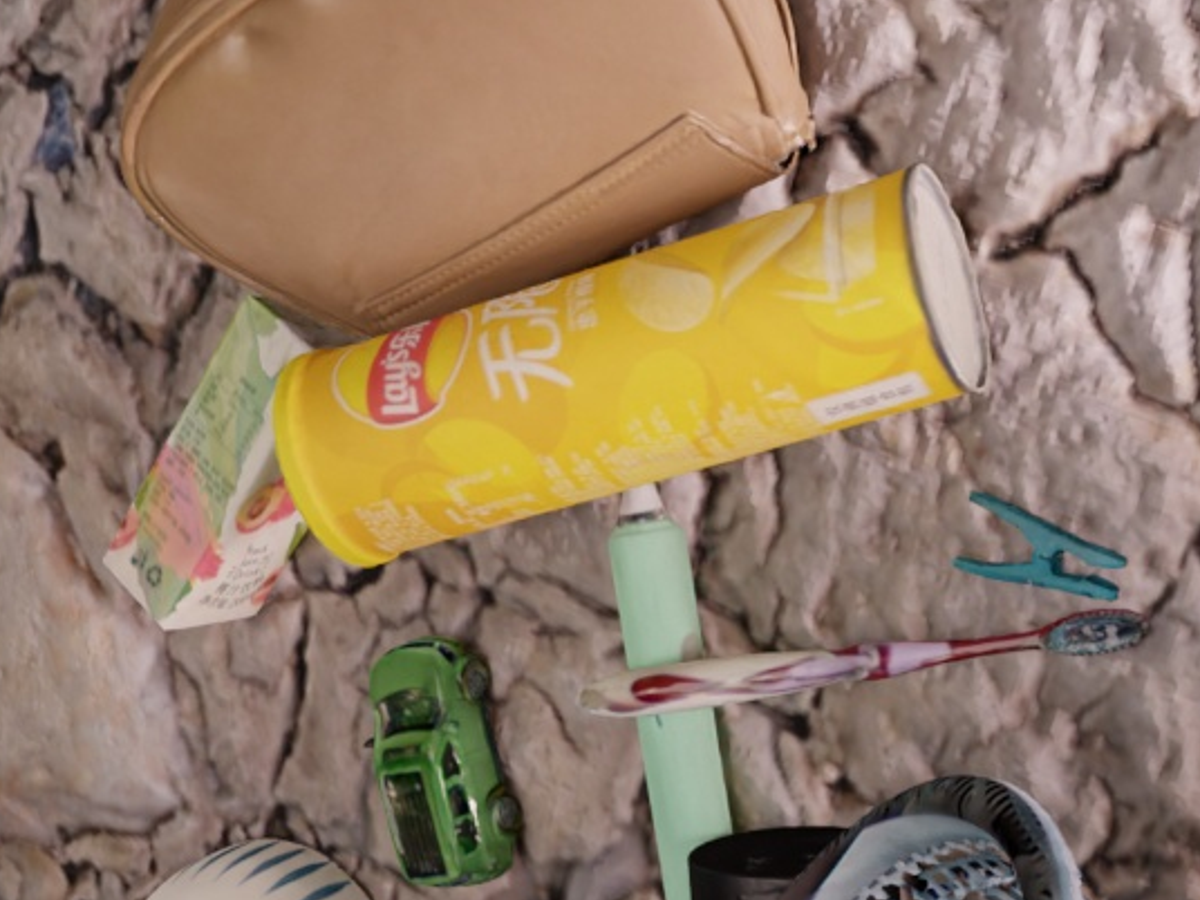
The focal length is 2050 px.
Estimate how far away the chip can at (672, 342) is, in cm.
62.9
